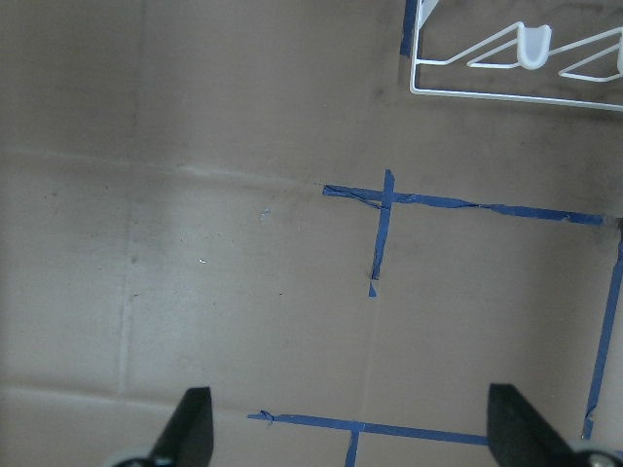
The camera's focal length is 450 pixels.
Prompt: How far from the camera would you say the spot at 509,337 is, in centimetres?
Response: 46.3 cm

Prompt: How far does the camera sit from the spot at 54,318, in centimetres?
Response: 46.7 cm

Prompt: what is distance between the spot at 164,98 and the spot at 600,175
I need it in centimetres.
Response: 43.3 cm

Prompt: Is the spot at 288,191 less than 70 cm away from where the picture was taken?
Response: yes

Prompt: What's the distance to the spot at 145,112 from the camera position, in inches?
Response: 17.5 in

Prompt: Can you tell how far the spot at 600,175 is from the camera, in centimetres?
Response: 44.4 cm

